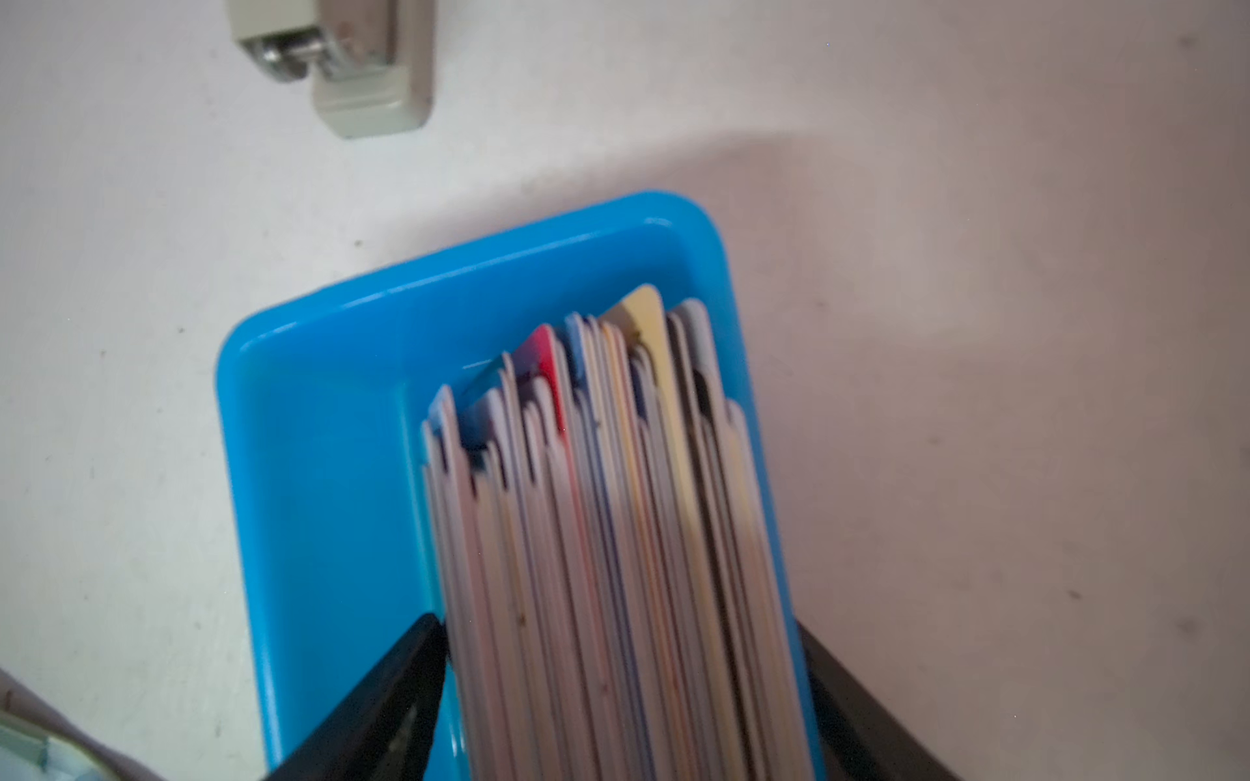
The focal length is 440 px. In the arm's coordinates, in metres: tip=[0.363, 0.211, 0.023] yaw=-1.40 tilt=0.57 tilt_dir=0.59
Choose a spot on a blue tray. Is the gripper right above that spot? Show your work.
Blue tray: pixel (332, 367)
Going straight down, the gripper lands at: (607, 613)
Gap right in the picture ≈ -0.053 m
Gap up in the picture ≈ 0.055 m
Picture right, in the arm's axes = (cos(yaw), sin(yaw)) = (cos(-1.40), sin(-1.40)) = (0.170, -0.985)
Picture up, in the arm's axes = (-sin(yaw), cos(yaw)) = (0.985, 0.170)
Move = gap right × picture right + gap up × picture up = -0.053 × (0.170, -0.985) + 0.055 × (0.985, 0.170) = (0.045, 0.062) m
Target = tip + move = (0.363, 0.211) + (0.045, 0.062) = (0.408, 0.273) m
Length of the move = √(0.045² + 0.062²) = 0.077 m
Lined up (within 0.02 m)? 0.077 ≥ 0.02, so no
